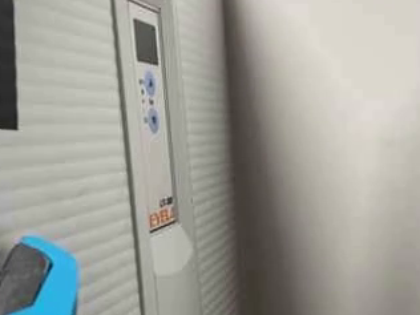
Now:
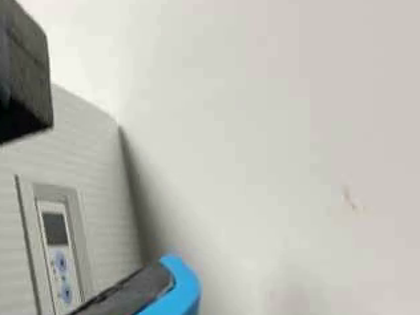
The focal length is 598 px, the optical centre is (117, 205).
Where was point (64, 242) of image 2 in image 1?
[153, 60]
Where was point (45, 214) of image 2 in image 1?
[137, 21]
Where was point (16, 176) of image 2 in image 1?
out of view
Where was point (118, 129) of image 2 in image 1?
out of view
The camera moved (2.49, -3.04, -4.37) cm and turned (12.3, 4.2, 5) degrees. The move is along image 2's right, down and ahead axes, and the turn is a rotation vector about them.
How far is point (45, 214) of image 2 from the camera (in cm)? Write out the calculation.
Same point in image 1: (137, 21)
Lens distortion: small
With the camera's turn undone = (137, 21) rotated by (-12.3, -4.2, -5) degrees = (83, 155)
Disparity in y = 155 - 214 = -59 px
Pixels from centre = 155 - 205 = -50 px
Depth = (focal length · move down - pixels from centre · move ahead) / disparity = (598 · (-3.04) - (-50) · (-4.37)) / (-59) = (-1817.92 - 218.5) / (-59) = -2036.42 / (-59) = 34.5 cm
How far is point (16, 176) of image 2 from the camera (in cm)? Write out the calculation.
Same point in image 1: out of view, so can't triangulate
Depth by eye ≈ 32.8 cm
